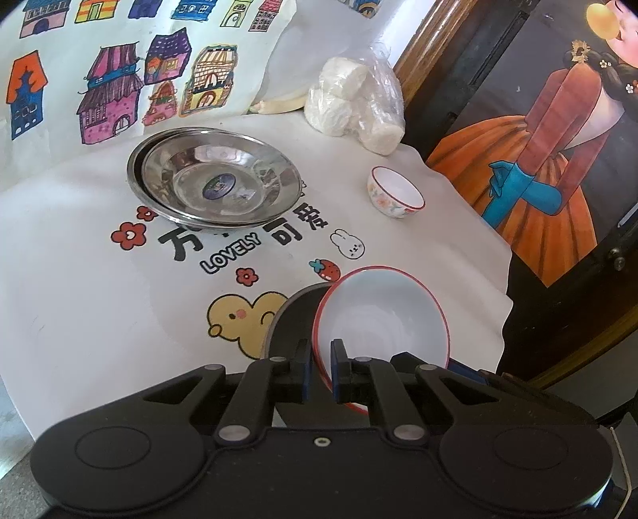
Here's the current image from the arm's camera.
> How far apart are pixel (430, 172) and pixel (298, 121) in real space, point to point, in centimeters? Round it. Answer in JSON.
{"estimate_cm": 32}
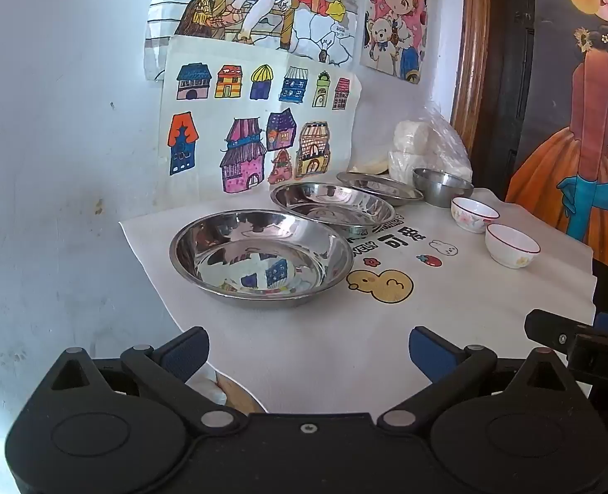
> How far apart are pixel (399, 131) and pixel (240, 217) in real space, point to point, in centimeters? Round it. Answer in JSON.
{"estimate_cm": 44}
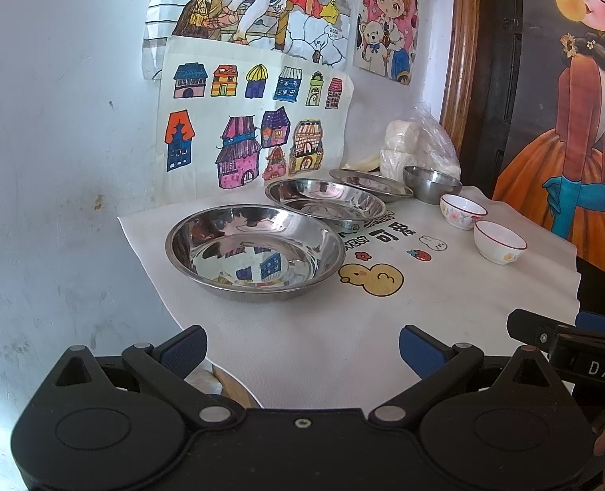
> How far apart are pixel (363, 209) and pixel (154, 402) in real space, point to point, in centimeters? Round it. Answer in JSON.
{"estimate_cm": 40}
